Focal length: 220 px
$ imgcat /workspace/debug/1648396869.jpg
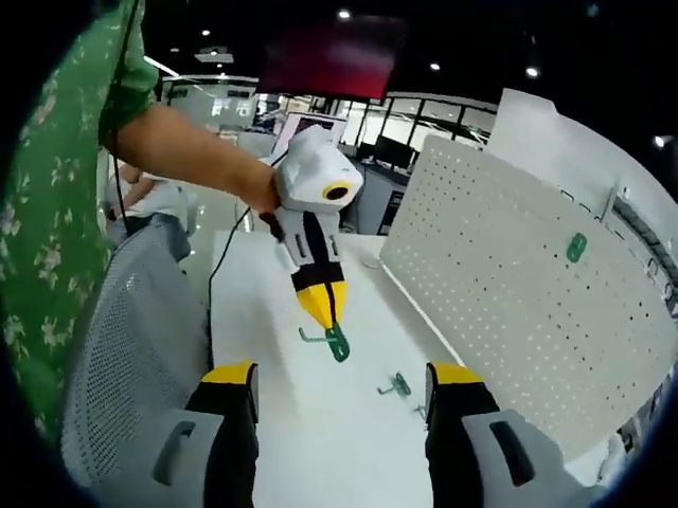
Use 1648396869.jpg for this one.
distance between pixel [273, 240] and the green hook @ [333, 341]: 410 mm.
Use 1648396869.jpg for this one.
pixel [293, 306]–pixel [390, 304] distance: 213 mm.
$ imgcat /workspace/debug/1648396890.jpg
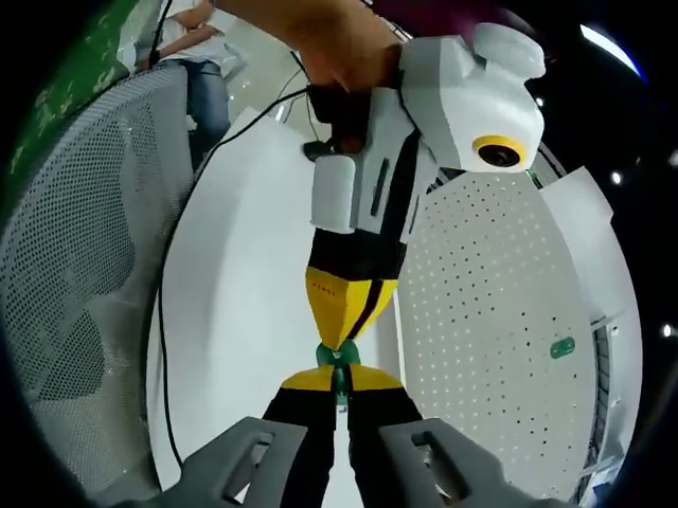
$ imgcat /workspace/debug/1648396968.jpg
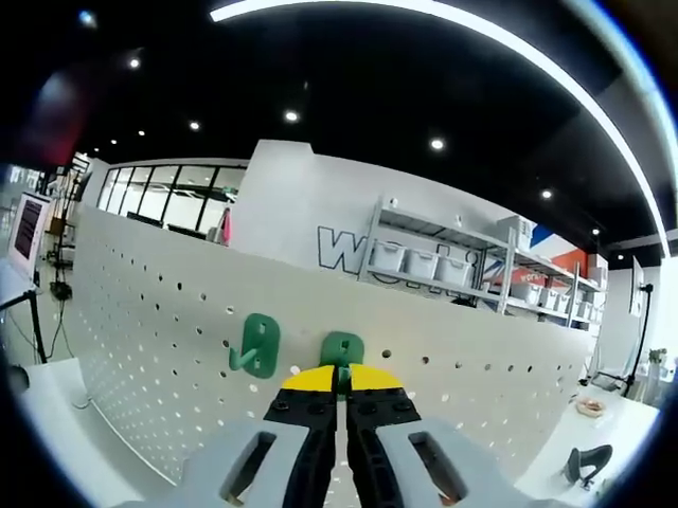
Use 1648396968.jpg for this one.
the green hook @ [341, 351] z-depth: 126 mm.
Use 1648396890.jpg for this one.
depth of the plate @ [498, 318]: 295 mm.
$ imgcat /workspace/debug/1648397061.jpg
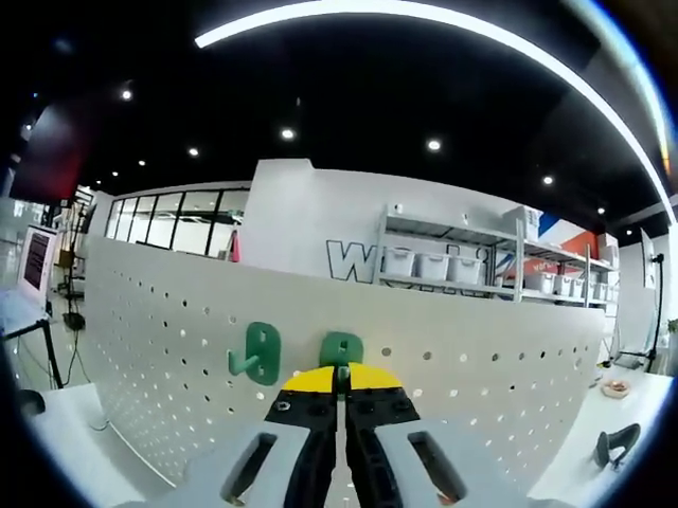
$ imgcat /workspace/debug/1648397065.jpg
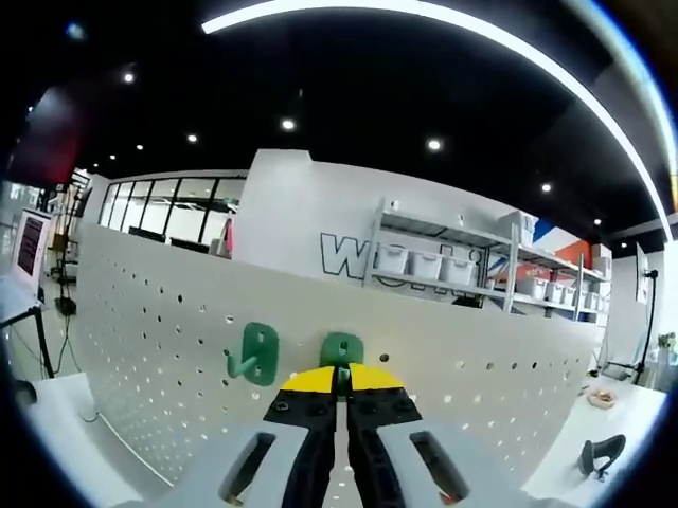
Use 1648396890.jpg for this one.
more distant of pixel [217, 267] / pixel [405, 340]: Pixel [405, 340].
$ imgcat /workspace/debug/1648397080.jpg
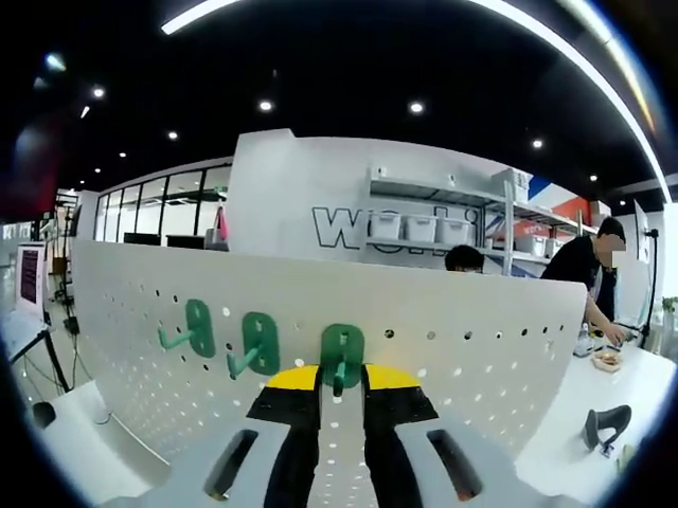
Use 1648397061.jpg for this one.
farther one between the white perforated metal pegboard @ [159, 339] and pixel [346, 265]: Pixel [346, 265].
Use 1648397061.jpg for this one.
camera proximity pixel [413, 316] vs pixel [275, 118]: Pixel [413, 316].
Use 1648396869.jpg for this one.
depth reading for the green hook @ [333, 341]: 214 mm.
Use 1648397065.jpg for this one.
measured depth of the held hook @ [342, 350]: 125 mm.
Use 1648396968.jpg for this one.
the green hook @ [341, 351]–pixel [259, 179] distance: 2734 mm.
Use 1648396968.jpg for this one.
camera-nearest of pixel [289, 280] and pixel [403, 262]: Pixel [289, 280].
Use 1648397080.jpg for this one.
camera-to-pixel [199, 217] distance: 3166 mm.
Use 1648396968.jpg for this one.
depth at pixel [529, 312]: 1985 mm.
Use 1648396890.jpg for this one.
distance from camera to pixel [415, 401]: 355 mm.
